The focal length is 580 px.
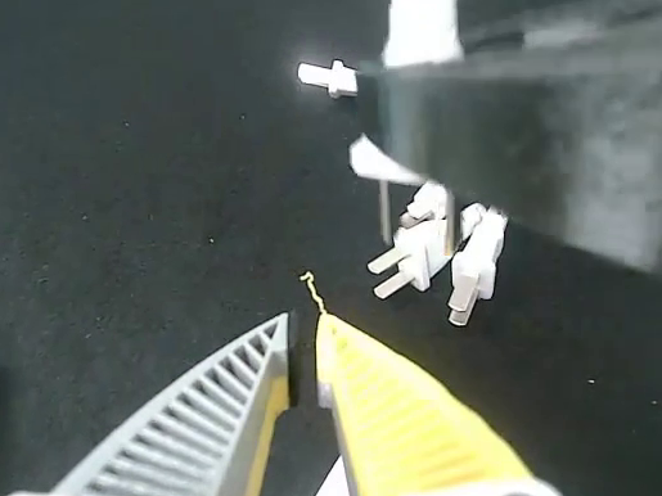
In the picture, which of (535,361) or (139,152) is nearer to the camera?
(535,361)

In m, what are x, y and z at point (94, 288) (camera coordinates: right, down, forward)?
(-0.096, 0.016, 0.237)

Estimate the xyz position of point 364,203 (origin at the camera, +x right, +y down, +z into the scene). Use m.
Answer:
(0.014, -0.019, 0.247)

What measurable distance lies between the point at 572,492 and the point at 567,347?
0.154 feet

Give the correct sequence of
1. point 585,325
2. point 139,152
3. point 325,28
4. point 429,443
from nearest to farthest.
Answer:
1. point 429,443
2. point 585,325
3. point 139,152
4. point 325,28

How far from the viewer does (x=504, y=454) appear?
8.7 cm

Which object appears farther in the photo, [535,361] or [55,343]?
[55,343]

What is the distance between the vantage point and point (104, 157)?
0.276 meters

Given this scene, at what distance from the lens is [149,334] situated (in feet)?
0.731

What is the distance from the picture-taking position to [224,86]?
0.294 m

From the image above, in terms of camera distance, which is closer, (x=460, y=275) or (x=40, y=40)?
(x=460, y=275)

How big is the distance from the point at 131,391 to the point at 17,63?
0.706 feet

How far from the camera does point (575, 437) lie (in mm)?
190

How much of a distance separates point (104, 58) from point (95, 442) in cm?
20.9

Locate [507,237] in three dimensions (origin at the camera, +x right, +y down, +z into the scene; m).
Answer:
(0.069, -0.004, 0.231)

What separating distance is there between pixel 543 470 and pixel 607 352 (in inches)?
1.86

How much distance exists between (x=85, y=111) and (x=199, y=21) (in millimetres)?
83

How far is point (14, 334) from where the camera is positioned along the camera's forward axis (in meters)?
0.229

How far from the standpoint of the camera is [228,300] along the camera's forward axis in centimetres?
22.8

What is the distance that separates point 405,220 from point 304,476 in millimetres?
98

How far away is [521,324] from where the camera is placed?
211mm

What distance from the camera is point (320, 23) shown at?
1.028 ft

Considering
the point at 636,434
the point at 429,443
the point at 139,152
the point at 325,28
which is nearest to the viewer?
the point at 429,443
